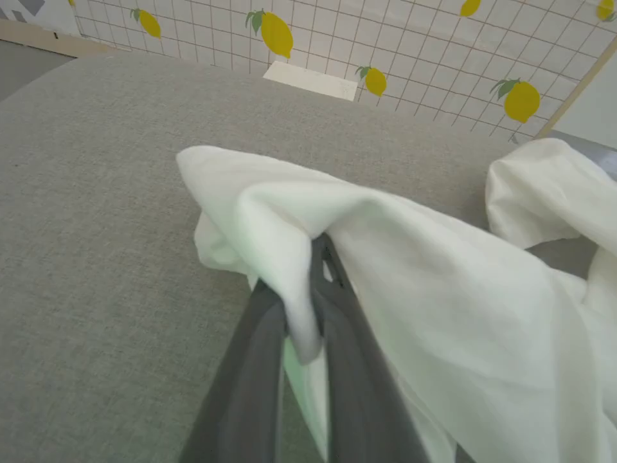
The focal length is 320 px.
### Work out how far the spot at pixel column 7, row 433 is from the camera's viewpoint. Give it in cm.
11.3 cm

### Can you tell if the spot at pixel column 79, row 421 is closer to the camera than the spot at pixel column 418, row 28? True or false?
True

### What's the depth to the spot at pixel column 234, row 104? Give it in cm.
26.5 cm

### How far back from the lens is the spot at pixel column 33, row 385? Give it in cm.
12.3 cm

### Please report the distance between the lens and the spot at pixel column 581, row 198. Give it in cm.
17.7 cm

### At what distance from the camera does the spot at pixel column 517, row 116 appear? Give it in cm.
76.2 cm

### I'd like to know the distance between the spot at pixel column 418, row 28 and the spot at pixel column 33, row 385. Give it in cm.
81.5 cm

